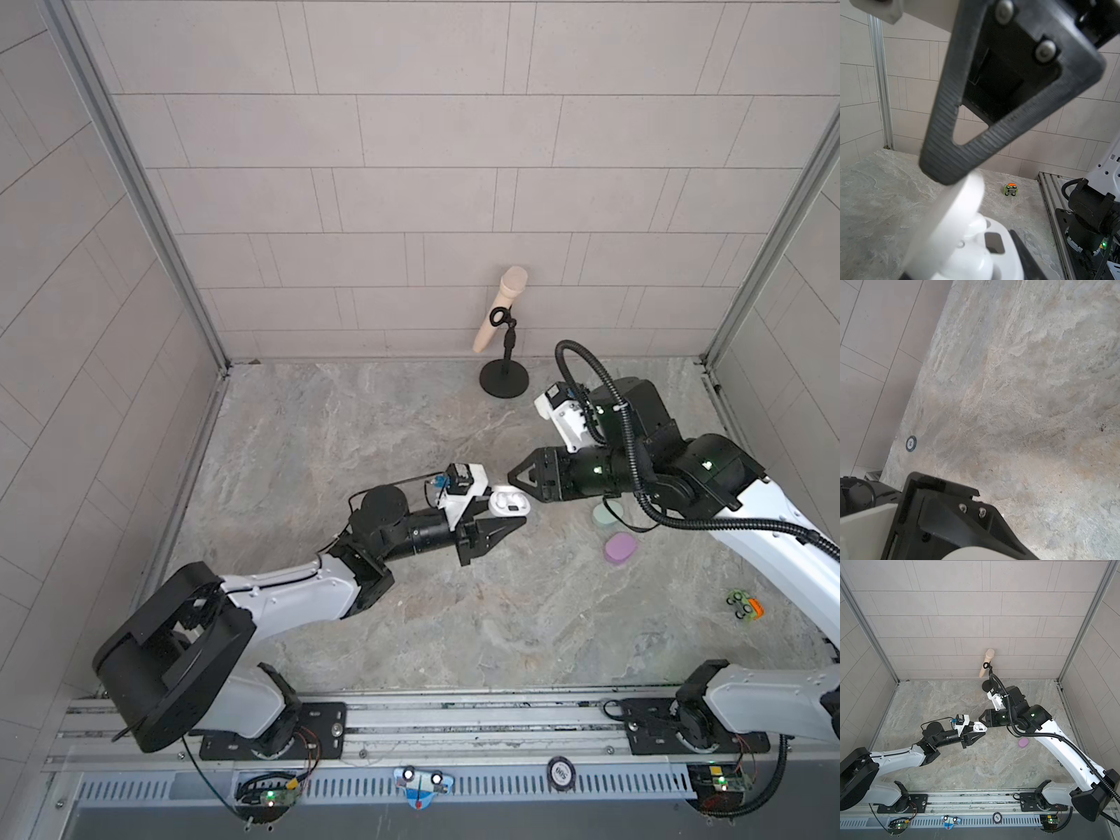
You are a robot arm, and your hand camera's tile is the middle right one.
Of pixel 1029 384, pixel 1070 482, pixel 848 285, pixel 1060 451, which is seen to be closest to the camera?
pixel 1070 482

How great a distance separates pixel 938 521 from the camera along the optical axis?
0.461ft

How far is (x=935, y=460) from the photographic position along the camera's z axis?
567 millimetres

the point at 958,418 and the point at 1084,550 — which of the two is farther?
the point at 958,418

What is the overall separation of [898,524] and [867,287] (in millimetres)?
642

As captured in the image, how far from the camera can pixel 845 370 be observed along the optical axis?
2.152ft

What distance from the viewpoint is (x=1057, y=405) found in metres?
0.40

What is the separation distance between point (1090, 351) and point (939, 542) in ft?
1.19

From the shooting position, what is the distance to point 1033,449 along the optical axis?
0.41 m

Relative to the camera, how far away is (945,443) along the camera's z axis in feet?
1.83

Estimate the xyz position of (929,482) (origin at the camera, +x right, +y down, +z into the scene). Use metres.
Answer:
(-0.035, 0.042, 0.165)

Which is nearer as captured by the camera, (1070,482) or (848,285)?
(1070,482)

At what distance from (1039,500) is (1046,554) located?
0.08 metres

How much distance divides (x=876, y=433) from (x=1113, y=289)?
66.4 cm

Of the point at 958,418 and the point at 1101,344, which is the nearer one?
the point at 1101,344

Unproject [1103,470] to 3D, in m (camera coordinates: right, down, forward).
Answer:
(0.181, 0.070, 0.323)

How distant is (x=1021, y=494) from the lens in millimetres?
397

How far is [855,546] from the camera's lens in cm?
13.5

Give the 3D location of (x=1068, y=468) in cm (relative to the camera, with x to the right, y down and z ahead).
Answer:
(14.1, 7.4, 35.7)

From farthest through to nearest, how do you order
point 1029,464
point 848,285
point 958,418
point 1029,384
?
point 848,285, point 958,418, point 1029,384, point 1029,464

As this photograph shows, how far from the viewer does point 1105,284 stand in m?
0.41

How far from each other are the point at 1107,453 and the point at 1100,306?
0.765ft

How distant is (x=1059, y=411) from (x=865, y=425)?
554mm
